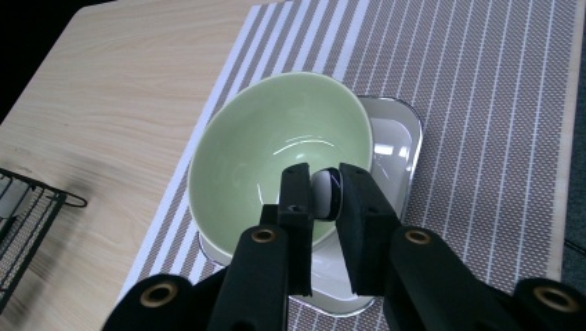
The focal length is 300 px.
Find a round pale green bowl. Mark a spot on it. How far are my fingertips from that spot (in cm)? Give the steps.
Where the fingertips would meet: pixel (316, 182), depth ≈ 11.2 cm
Round pale green bowl: pixel (292, 122), depth ≈ 22.0 cm
Forward = object depth − fingertip depth = 22.0 − 11.2 = 10.8 cm
Right of the fingertips ≈ -0.9 cm
Down from the fingertips ≈ -3.8 cm
Straight-line distance = √(forward² + right² + down²) = √(10.8² + (-0.9)² + (-3.8)²) = 11.5 cm
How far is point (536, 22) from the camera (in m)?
0.21
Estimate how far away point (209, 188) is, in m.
0.20
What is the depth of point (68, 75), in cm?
52.0
